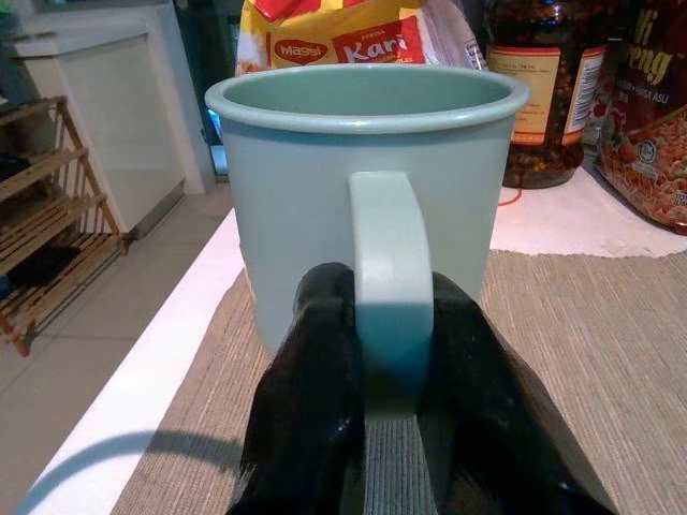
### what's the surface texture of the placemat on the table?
fine ribbed weave

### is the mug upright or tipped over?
upright

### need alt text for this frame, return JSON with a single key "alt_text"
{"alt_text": "Black gripper fingers around the handle of a pale green mug on a table, with food packets and a jar behind it"}

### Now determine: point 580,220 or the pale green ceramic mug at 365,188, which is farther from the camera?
Point 580,220.

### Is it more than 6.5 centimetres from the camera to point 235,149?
Yes.

